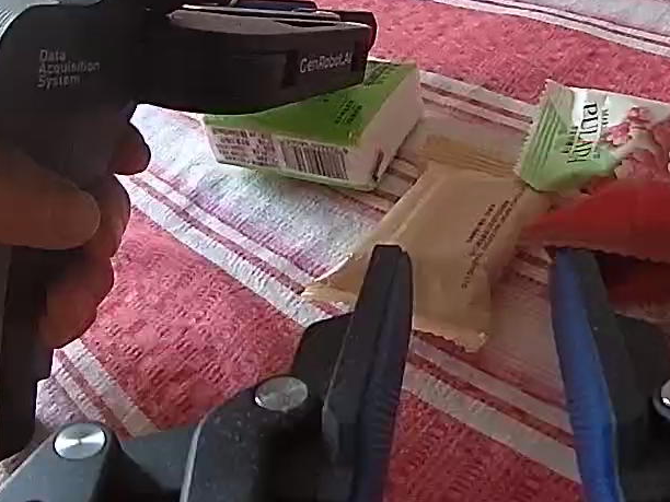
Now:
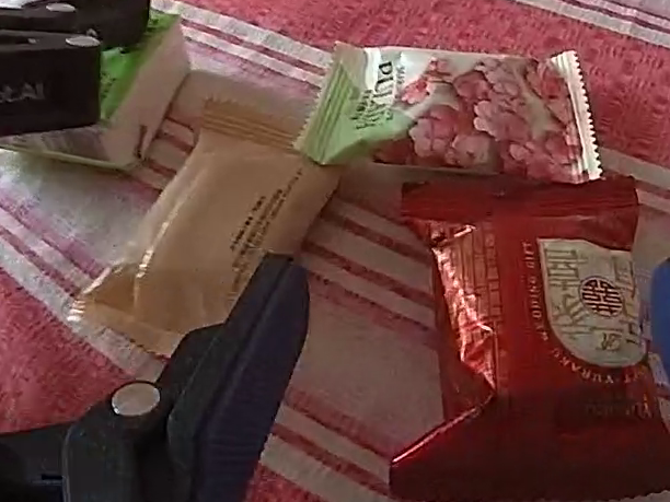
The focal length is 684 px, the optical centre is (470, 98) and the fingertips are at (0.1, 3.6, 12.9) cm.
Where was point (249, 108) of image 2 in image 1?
[465, 144]
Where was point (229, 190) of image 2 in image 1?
[461, 203]
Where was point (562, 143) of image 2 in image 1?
out of view
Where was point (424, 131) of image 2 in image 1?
[627, 171]
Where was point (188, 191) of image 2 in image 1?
[425, 203]
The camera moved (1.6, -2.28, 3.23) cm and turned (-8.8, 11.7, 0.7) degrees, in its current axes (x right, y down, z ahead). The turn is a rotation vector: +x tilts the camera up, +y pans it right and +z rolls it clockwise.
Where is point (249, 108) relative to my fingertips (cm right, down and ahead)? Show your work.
Same point in image 1: (465, 144)
Lens distortion: too large to triangulate
Estimated depth: about 18.6 cm
Right of the camera: about -6.3 cm
Down from the camera: about 0.3 cm
From the fingertips = (right, down, depth) - fingertips = (-6.3, 0.3, 18.6) - (0.1, 3.6, 12.9) = (-6.4, -3.3, 5.7) cm
Between the fingers? no
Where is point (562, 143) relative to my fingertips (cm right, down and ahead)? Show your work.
Same point in image 1: out of view, so can't triangulate
Estimated depth: about 17.4 cm
Right of the camera = (x - centre x) * depth / focal length = (562 - 470) * 17.4 / 684 = 2.3 cm
Down from the camera = (y - centre y) * depth / focal length = (143 - 98) * 17.4 / 684 = 1.1 cm
From the fingertips = (right, down, depth) - fingertips = (2.3, 1.1, 17.4) - (0.1, 3.6, 12.9) = (2.2, -2.5, 4.5) cm
Between the fingers? no
